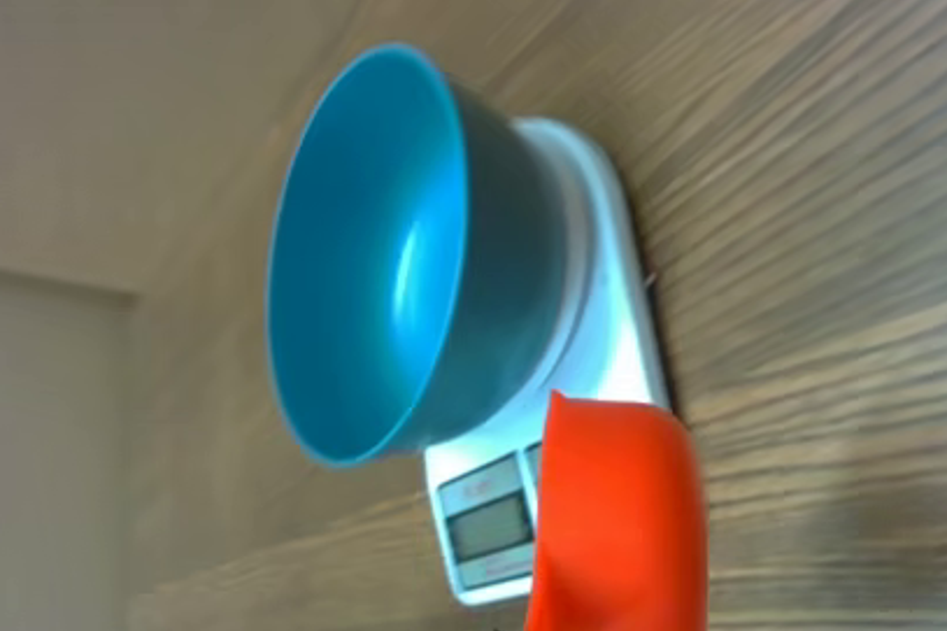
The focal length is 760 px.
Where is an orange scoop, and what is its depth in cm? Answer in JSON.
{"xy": [620, 548], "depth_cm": 12.0}
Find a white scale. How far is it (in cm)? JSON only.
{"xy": [599, 362], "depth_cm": 31.1}
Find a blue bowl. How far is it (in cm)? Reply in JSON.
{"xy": [417, 238], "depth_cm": 37.6}
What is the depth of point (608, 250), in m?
0.312
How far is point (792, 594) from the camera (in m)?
0.266
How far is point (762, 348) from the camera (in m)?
0.282
